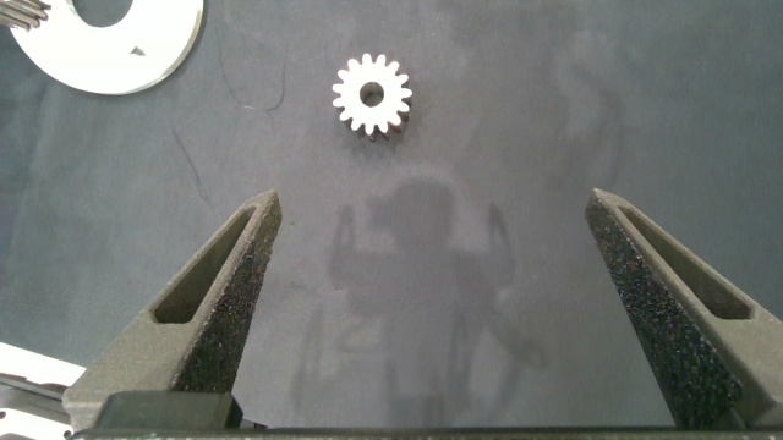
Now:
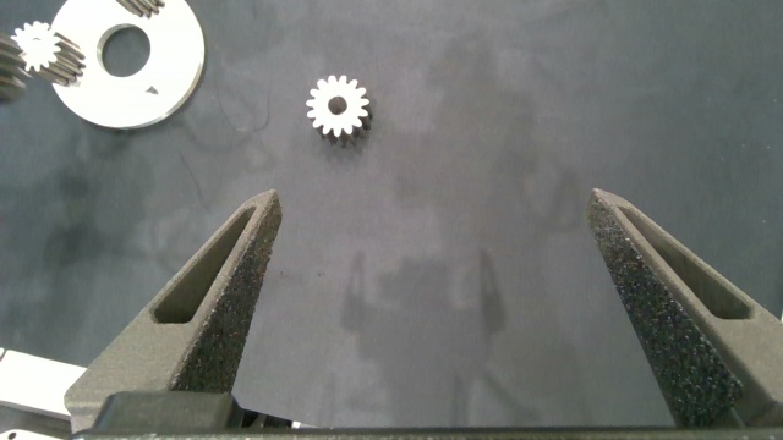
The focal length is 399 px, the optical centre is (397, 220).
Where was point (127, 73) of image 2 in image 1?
[106, 22]
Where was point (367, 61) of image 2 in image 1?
[411, 31]
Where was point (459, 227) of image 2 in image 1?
[502, 249]
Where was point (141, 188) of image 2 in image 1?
[128, 170]
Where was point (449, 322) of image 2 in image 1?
[479, 352]
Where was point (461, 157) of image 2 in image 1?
[515, 165]
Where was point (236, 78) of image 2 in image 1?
[244, 39]
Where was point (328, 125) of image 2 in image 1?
[358, 119]
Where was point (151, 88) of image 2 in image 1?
[136, 49]
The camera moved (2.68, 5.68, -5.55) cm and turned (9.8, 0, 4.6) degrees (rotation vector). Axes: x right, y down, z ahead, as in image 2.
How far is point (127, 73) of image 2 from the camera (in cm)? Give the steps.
Match in image 1: (106, 22)
Lens distortion: small
Corrected for the turn = (106, 22) rotated by (-9.8, 0, -4.6) degrees = (112, 123)
Parallax in y = 123 − 73 = 50 px
Pixels from centre = 123 − 220 = -97 px
Depth = (focal length × move down − pixels from centre × move ahead) / parallax = (399 × 5.68 − (-97) × (-5.55)) / 50 = (2266.32 − 538.35) / 50 = 1727.97 / 50 = 34.6 cm
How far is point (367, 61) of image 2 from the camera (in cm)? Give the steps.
Match in image 1: (411, 31)
Lens distortion: small
Corrected for the turn = (411, 31) rotated by (-9.8, 0, -4.6) degrees = (399, 108)
Parallax in y = 108 − 61 = 47 px
Pixels from centre = 108 − 220 = -112 px
Depth = (focal length × move down − pixels from centre × move ahead) / parallax = (399 × 5.68 − (-112) × (-5.55)) / 47 = (2266.32 − 621.6) / 47 = 1644.72 / 47 = 35.0 cm
